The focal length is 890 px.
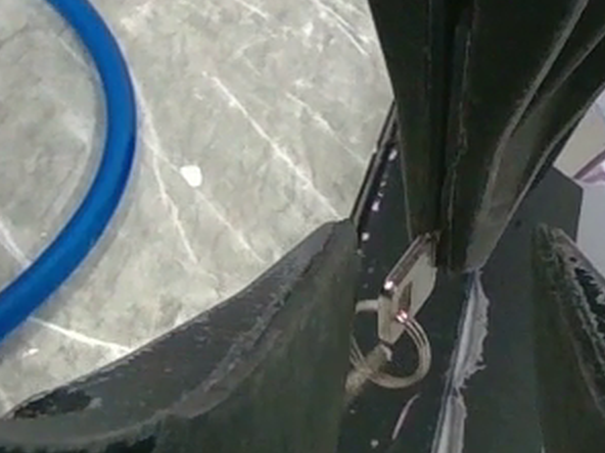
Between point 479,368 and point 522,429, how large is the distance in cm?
3.3

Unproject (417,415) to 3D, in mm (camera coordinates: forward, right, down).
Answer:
(383, 50, 80)

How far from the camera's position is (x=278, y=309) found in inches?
4.19

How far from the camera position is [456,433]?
1.256 ft

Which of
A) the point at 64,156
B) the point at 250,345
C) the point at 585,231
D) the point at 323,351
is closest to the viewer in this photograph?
the point at 250,345

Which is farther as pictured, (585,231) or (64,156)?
(585,231)

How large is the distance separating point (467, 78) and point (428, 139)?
1.8 cm

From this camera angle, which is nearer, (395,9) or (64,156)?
(395,9)

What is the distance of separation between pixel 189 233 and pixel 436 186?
235 millimetres

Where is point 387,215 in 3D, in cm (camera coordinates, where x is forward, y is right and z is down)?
(43.4, 4.2, -0.6)

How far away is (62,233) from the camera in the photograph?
33.6 cm

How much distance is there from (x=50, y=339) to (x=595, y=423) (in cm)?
28.0

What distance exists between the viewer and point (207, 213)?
38.5cm

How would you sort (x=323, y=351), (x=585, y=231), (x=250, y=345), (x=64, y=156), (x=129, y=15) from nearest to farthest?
(x=250, y=345) → (x=323, y=351) → (x=64, y=156) → (x=129, y=15) → (x=585, y=231)

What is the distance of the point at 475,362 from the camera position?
0.41 meters

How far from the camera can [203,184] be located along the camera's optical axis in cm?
39.1

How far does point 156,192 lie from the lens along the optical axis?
37.8 cm

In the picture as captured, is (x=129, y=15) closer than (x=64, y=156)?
No

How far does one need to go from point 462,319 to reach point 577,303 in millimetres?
320

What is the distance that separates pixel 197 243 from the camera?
37.5 centimetres

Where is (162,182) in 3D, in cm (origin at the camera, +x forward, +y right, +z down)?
(38.2, -5.6, -1.9)

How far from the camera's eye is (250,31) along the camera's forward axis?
453mm
